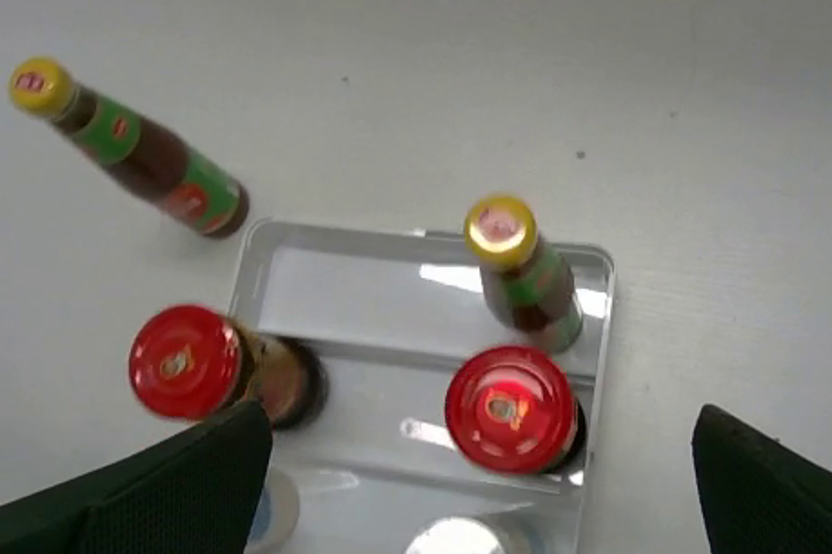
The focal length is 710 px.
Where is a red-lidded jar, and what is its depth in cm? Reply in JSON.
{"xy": [515, 418], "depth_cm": 35.8}
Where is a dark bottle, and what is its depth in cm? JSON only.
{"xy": [155, 166], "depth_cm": 46.9}
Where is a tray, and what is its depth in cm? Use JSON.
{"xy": [389, 309], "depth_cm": 52.5}
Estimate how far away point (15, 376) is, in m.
0.579
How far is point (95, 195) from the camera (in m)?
0.601
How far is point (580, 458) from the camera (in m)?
0.481
